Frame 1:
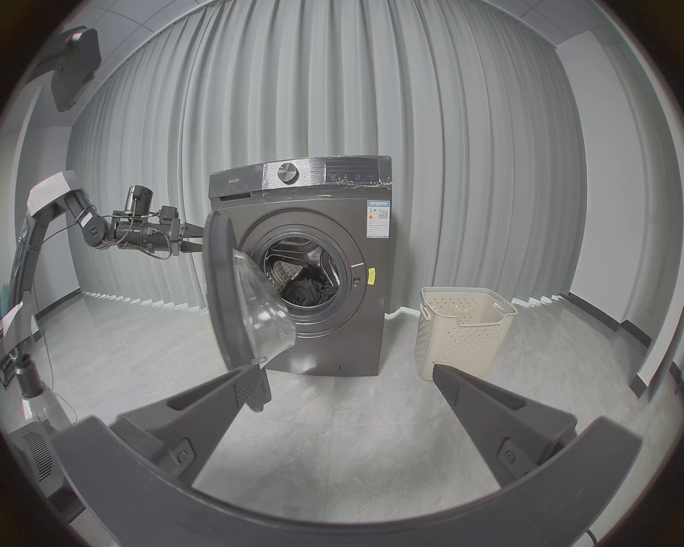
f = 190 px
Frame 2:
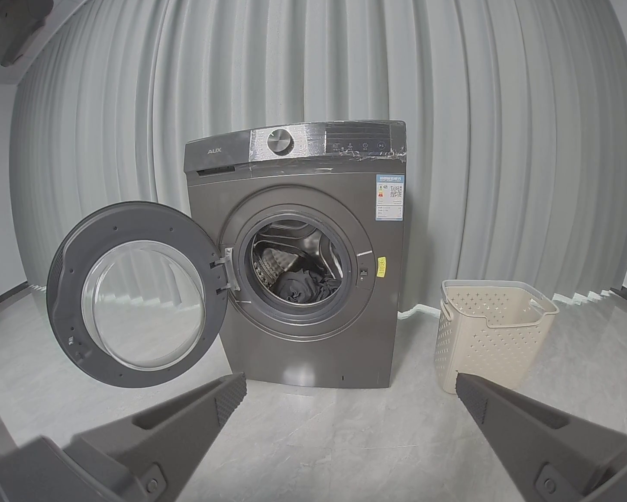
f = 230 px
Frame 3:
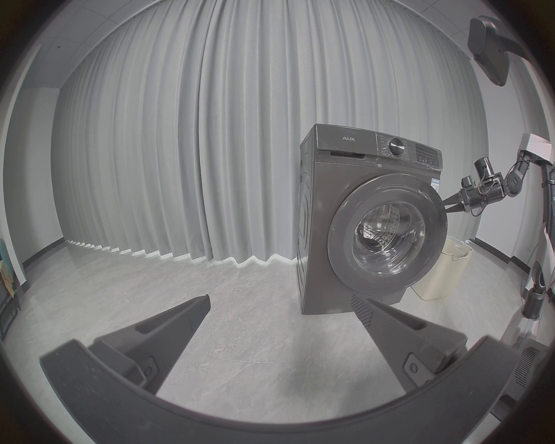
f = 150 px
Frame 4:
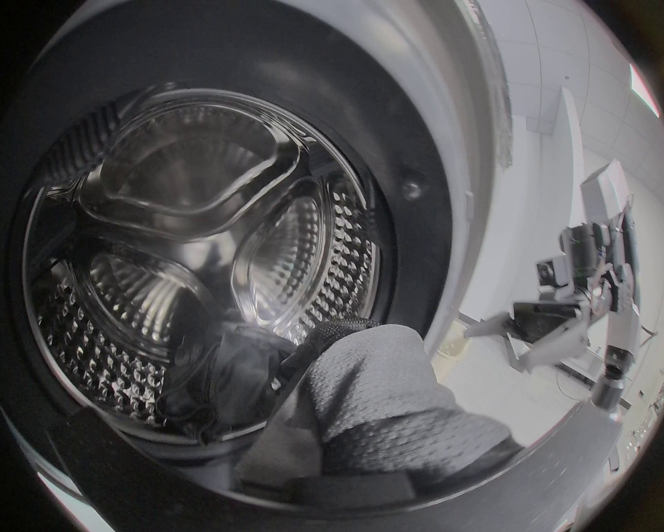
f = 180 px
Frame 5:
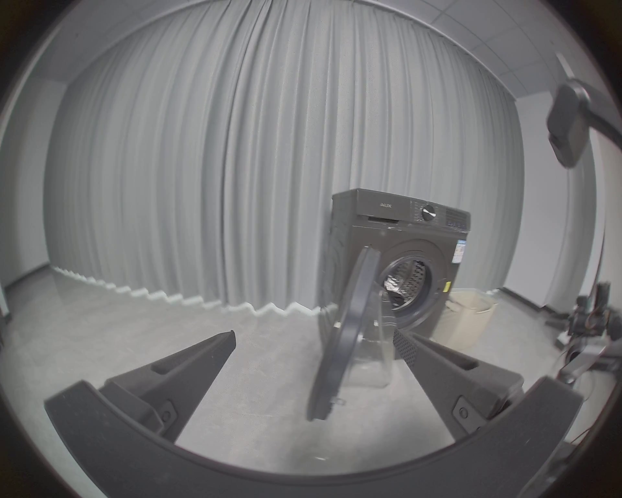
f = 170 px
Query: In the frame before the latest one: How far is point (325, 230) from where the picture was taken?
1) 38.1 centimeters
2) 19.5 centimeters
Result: 1)
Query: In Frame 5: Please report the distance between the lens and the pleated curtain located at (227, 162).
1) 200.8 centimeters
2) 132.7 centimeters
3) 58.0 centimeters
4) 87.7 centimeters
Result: 4)
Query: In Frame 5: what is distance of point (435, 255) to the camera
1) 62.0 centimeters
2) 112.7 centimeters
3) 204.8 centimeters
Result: 1)
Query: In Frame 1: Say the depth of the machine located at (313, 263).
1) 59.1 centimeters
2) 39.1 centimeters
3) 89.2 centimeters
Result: 3)
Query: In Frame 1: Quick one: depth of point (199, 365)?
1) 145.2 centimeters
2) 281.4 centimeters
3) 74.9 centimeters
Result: 3)
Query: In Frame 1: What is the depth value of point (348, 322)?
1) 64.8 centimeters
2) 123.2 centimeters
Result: 1)
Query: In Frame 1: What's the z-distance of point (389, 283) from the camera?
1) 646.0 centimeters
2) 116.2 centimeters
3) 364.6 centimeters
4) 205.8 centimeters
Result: 2)
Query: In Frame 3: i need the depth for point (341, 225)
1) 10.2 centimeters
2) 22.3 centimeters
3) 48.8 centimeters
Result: 3)
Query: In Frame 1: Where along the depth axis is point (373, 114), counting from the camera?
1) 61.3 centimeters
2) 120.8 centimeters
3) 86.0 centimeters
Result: 3)
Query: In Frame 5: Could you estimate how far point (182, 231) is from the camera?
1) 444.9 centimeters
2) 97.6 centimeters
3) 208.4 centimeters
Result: 2)
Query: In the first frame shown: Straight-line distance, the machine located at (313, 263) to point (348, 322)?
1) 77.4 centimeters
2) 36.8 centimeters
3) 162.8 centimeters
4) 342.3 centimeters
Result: 2)
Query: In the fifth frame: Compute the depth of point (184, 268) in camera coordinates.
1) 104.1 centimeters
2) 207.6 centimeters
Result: 1)
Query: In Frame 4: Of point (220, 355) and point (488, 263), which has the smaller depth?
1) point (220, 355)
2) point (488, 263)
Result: 1)
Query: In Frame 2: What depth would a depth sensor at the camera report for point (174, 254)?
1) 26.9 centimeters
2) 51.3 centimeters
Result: 2)
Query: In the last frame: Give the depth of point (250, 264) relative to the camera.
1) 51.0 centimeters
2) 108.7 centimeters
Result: 2)
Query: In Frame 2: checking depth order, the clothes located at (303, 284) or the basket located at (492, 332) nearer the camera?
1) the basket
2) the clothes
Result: 1)
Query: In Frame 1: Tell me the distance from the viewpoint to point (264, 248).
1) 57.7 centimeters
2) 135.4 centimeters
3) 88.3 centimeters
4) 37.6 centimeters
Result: 1)
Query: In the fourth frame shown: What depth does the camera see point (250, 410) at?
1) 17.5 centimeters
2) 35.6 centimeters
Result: 1)
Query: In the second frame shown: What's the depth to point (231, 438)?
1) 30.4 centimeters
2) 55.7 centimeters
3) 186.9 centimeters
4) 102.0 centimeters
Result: 2)
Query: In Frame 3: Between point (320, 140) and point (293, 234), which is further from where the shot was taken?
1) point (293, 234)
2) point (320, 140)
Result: 1)
